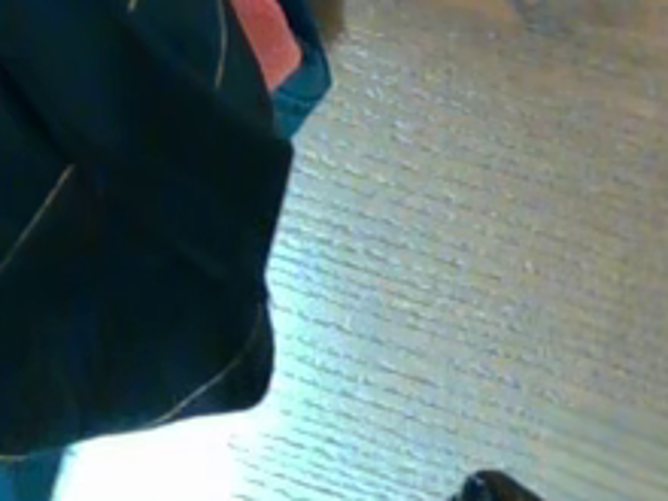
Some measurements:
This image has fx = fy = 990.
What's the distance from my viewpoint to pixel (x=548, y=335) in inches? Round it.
9 inches
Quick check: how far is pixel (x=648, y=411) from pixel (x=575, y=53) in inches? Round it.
3 inches
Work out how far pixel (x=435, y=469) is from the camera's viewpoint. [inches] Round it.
9 inches
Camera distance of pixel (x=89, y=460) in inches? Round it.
9 inches
